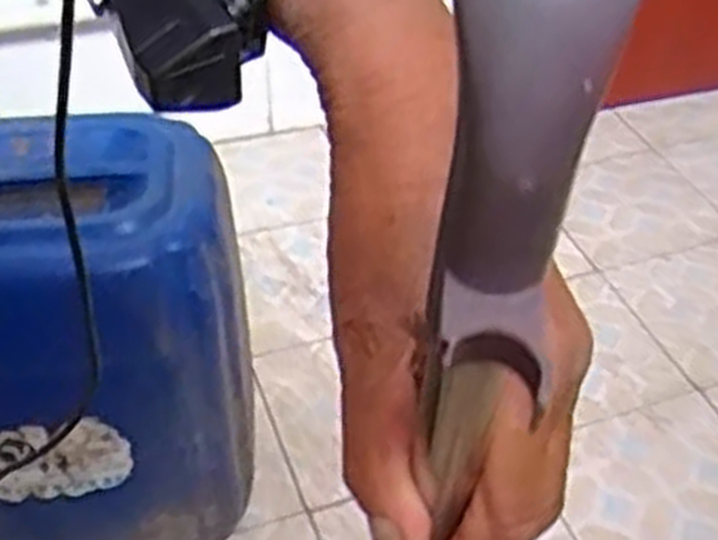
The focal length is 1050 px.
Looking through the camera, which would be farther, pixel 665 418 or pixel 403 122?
pixel 665 418

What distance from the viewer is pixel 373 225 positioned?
0.942 feet

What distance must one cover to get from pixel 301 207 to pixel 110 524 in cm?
75.4

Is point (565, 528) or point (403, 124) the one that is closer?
point (403, 124)

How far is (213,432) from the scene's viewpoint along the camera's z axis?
39.05 inches

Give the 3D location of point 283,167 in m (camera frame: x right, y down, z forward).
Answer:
(-0.120, -0.166, 1.710)

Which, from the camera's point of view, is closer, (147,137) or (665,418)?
(147,137)

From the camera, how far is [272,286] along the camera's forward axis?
1.450 meters

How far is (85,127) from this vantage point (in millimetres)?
988

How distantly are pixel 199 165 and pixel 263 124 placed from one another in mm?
757

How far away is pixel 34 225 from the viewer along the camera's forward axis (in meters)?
0.901

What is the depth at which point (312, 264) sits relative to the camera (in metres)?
1.500

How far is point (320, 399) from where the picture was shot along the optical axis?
1282mm

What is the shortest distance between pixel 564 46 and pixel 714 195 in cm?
149.8

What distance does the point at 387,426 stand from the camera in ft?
0.928

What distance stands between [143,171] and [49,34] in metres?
0.649

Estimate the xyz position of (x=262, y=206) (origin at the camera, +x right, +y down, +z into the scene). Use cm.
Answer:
(-13.6, -9.3, 152.7)

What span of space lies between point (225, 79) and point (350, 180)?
5.8 centimetres

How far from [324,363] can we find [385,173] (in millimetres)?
1051

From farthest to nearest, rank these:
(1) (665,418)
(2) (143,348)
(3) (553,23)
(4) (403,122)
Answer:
(1) (665,418), (2) (143,348), (4) (403,122), (3) (553,23)

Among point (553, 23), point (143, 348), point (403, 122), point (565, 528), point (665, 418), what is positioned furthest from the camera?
point (665, 418)

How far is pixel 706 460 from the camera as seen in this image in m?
1.191

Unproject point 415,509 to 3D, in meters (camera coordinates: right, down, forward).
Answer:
(0.015, 0.063, 0.280)
